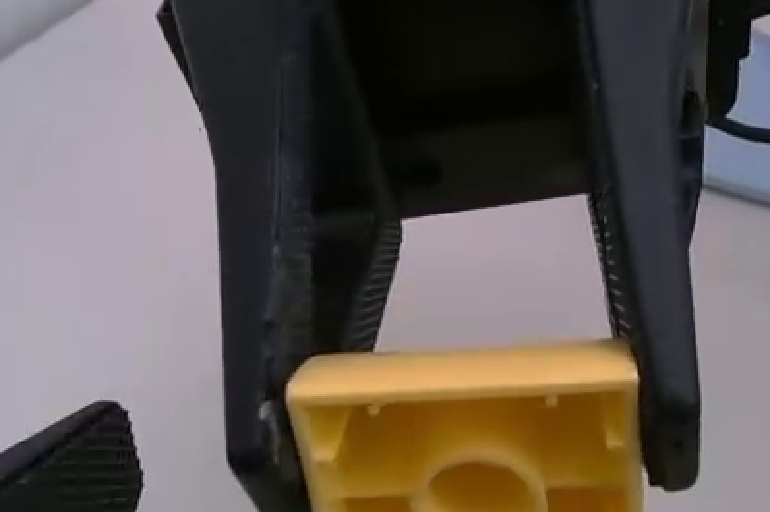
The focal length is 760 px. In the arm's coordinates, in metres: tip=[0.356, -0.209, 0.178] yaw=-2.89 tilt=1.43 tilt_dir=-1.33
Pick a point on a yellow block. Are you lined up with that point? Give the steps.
Yellow block: at (476, 495)
Where the gripper would land if lowered vertically: below the image
Gap right in the image ≈ -0.004 m
Gap up in the image ≈ -0.016 m, after correcting for the viewing angle (in raw pixels, the point is above the landing spot)
Image right, in the arm's axes = (cos(yaw), sin(yaw)) = (cos(-2.89), sin(-2.89)) = (-0.969, -0.249)
Image up, in the arm's axes = (-sin(yaw), cos(yaw)) = (0.249, -0.969)
Move = gap right * image right + gap up * image up = -0.004 * (-0.969, -0.249) + (-0.016) * (0.249, -0.969) = (0.000, 0.017) m
Target = tip + move = (0.356, -0.209) + (0.000, 0.017) = (0.356, -0.192) m
Length of the move = sqrt(0.000^2 + 0.017^2) = 0.017 m
Lined up (within 0.02 m)? 0.017 < 0.02, so yes
